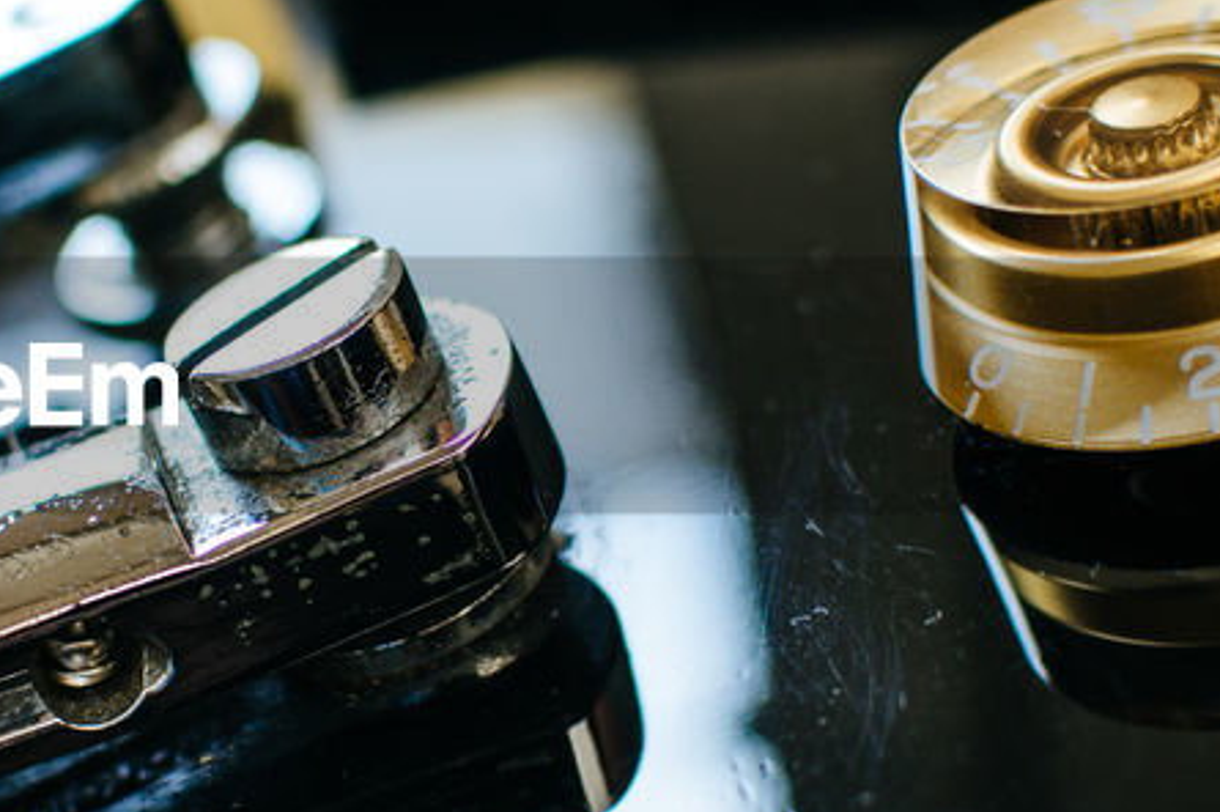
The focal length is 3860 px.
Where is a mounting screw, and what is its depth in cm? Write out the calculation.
Pixel: (305, 355)
Edges: (187, 399), (423, 308)
Apparent size = sqrt((423 - 187)^2 + (399 - 308)^2) = 253 px
Real size: about 1.3 cm
Distance from the camera = focal length * real size / apparent size = 3860 * 1.3 / 253 = 19.8 cm
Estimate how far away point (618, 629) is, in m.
0.195
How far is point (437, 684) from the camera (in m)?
0.196
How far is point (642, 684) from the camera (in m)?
0.191
